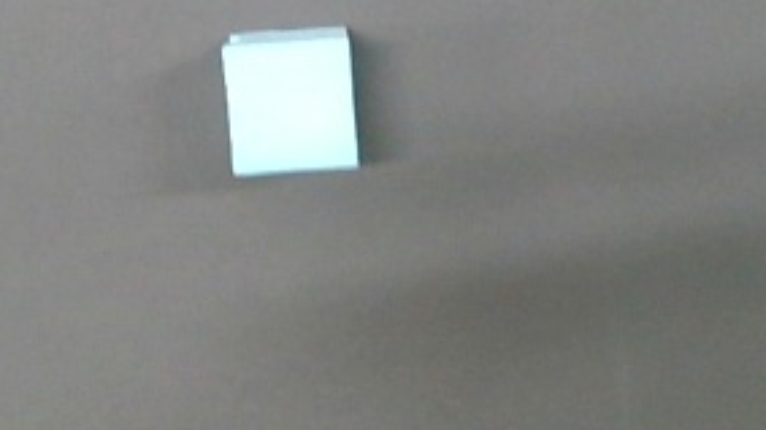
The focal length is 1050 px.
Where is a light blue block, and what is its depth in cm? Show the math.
Pixel: (290, 77)
Endpoints: (284, 29), (295, 172)
Apparent size = √((295 − 284)² + (172 − 29)²) = 143 px
Physical size ≈ 6.6 cm
Distance = focal length × physical size / apparent size = 1050 × 6.6 / 143 = 48.5 cm
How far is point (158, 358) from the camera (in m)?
0.567
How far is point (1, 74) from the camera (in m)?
0.533
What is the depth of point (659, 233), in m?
0.556
